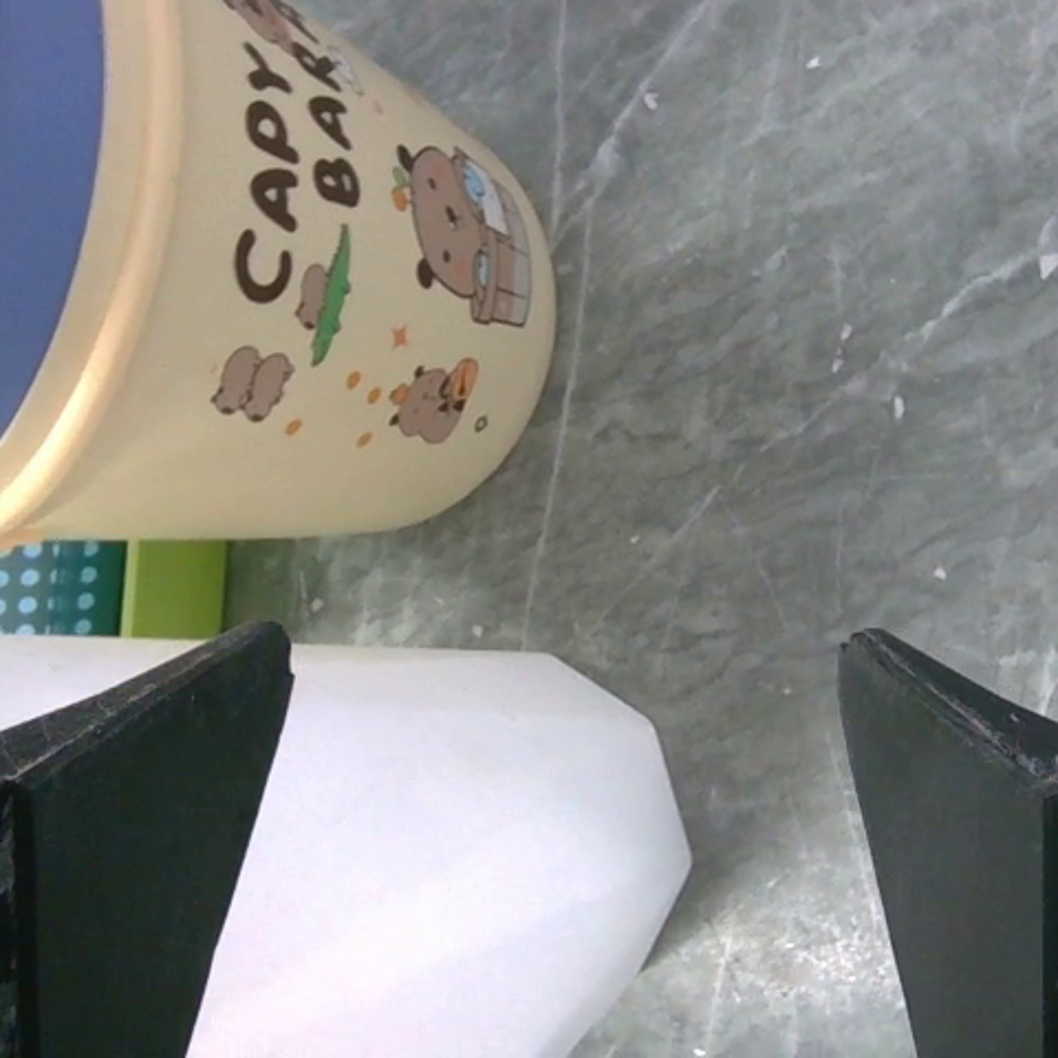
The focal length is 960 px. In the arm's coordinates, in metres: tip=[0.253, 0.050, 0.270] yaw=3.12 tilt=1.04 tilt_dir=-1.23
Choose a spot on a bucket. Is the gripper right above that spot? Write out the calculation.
Bucket: at (98, 274)
Going straight down, the gripper lands at: (933, 610)
Offset right in the image ≈ -0.151 m
Offset up in the image ≈ 0.089 m
Image right, in the arm's axes = (cos(yaw), sin(yaw)) = (cos(3.12), sin(3.12)) = (-1.000, 0.022)
Image up, in the arm's axes = (-sin(yaw), cos(yaw)) = (-0.022, -1.000)
Move = offset right × image right + offset up × image up = -0.151 × (-1.000, 0.022) + 0.089 × (-0.022, -1.000) = (0.149, -0.092) m
New position = tip + move = (0.253, 0.050) + (0.149, -0.092) = (0.402, -0.042) m
Distance to move = √(0.149² + (-0.092)²) = 0.175 m
Lined up (within 0.02 m)? 0.175 ≥ 0.02, so no
